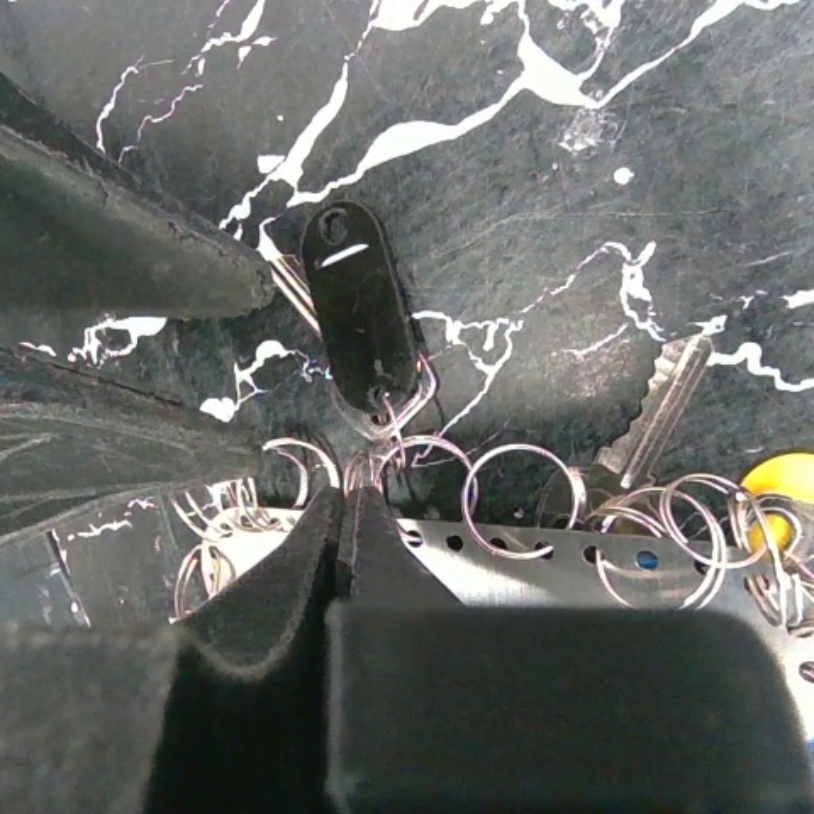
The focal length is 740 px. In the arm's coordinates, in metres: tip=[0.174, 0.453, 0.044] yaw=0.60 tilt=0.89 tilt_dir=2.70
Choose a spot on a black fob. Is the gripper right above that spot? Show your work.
Black fob: at (363, 323)
Where the gripper would land: (405, 478)
Offset right in the image ≈ -0.008 m
Offset up in the image ≈ 0.036 m
Image right, in the arm's axes = (cos(yaw), sin(yaw)) = (cos(0.60), sin(0.60)) = (0.825, 0.565)
Image up, in the arm's axes = (-sin(yaw), cos(yaw)) = (-0.565, 0.825)
Move = offset right × image right + offset up × image up = -0.008 × (0.825, 0.565) + 0.036 × (-0.565, 0.825) = (-0.027, 0.025) m
Goal = tip + move = (0.174, 0.453) + (-0.027, 0.025) = (0.147, 0.478) m
Length of the move = √((-0.027)² + 0.025²) = 0.037 m
Lined up (within 0.02 m)? 0.037 ≥ 0.02, so no
